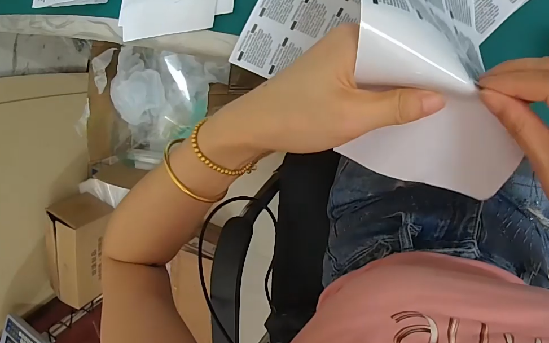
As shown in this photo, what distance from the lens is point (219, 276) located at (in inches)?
19.10

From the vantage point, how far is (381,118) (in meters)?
0.177

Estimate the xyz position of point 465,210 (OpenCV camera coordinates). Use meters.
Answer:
(0.197, 0.041, 0.323)

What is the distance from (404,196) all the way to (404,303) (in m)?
0.249

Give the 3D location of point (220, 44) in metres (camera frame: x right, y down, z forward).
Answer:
(-0.059, -0.126, 0.332)

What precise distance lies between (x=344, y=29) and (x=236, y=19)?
177 mm

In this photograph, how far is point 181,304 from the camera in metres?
1.141

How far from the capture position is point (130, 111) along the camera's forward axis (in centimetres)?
82.0

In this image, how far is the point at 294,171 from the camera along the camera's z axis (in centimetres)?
59.1

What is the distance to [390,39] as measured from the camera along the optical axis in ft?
0.527

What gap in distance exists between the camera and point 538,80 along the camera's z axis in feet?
0.428

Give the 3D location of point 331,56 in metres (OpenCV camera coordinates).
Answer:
(0.027, -0.058, 0.169)

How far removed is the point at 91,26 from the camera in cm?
37.7

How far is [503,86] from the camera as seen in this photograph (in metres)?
0.148

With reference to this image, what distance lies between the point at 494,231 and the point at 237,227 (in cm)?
34.1
